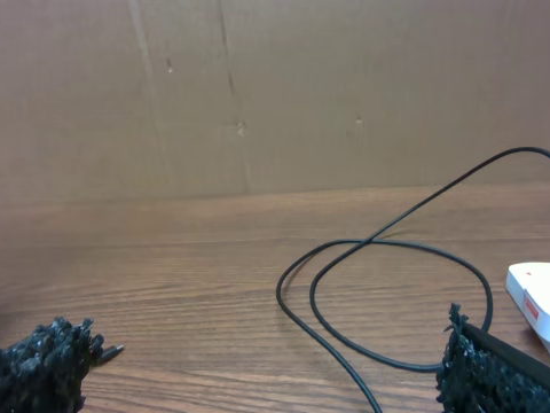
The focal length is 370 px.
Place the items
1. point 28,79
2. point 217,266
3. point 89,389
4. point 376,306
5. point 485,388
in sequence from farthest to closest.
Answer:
1. point 28,79
2. point 217,266
3. point 376,306
4. point 89,389
5. point 485,388

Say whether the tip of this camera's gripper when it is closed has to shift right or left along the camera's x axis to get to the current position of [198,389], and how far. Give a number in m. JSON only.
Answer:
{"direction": "left", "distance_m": 0.061}

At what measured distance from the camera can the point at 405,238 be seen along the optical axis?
1.543 ft

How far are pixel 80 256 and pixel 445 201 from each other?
53.7 centimetres

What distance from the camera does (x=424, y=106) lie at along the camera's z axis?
55.6 centimetres

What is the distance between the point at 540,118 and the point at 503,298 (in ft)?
1.071

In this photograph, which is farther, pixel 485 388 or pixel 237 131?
pixel 237 131

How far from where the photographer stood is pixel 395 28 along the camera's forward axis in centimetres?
52.0

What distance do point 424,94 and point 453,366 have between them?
0.531 metres

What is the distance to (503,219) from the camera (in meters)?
0.481

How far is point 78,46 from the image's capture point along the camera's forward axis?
60.1 cm

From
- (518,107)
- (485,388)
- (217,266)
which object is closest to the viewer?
(485,388)

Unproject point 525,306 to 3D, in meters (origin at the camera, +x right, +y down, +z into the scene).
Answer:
(0.210, 0.084, 0.313)

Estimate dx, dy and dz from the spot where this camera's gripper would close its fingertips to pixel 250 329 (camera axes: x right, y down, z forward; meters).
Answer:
(-0.022, 0.085, 0.266)

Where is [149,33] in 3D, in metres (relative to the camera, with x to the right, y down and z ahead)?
(-0.197, -0.270, 0.575)

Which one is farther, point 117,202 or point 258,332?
point 117,202

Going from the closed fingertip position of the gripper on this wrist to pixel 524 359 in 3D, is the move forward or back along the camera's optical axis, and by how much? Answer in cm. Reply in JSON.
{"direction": "back", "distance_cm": 2.3}

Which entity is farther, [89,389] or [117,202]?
[117,202]

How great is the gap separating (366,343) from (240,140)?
0.401m

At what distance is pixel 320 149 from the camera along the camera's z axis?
61.0cm

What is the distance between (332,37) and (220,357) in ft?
1.484

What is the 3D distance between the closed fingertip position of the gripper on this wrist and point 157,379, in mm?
272

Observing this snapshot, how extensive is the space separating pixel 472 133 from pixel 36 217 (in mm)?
771

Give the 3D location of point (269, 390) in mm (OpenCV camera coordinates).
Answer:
(-4, 147, 296)

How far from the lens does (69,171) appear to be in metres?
0.704

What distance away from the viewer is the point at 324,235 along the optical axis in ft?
1.640

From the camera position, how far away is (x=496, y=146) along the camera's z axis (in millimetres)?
563
